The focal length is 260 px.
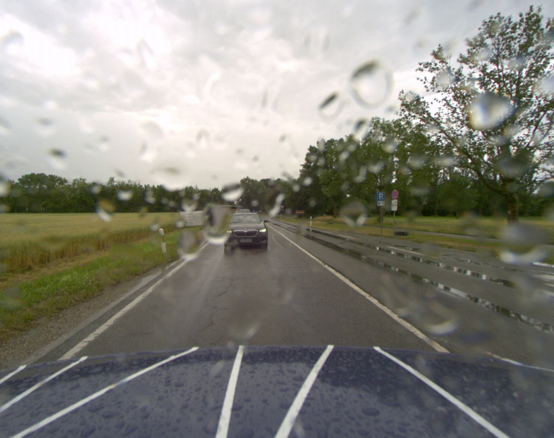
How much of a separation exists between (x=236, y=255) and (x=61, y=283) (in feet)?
18.2

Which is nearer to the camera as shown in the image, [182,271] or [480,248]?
[182,271]

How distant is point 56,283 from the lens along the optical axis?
220 inches

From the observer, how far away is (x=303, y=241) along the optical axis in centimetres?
1425

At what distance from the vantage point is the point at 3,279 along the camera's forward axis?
659 cm

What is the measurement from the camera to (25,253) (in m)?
7.45

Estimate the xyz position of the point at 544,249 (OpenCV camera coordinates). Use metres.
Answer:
(11.32, 1.30, 13.02)

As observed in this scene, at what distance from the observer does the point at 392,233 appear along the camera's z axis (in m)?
21.3

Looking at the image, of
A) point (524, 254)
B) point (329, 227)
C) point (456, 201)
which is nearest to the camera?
point (524, 254)

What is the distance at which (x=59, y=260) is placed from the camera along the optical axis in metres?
9.30

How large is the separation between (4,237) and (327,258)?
41.8ft

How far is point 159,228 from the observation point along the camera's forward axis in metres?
19.9

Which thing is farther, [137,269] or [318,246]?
[318,246]

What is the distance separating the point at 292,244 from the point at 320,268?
503cm

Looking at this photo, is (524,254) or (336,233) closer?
(524,254)

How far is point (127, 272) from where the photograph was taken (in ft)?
20.9

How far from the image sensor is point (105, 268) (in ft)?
23.3

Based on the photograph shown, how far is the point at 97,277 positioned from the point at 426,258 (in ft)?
34.8

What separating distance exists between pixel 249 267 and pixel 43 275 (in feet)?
21.4

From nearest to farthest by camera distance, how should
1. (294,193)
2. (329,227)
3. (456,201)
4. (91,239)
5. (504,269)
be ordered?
(504,269) → (91,239) → (329,227) → (294,193) → (456,201)

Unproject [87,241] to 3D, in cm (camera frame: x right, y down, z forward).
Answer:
(-877, 103, 1107)

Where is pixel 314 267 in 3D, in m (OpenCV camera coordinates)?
(1.02, 1.37, 7.80)

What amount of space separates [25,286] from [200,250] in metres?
6.03
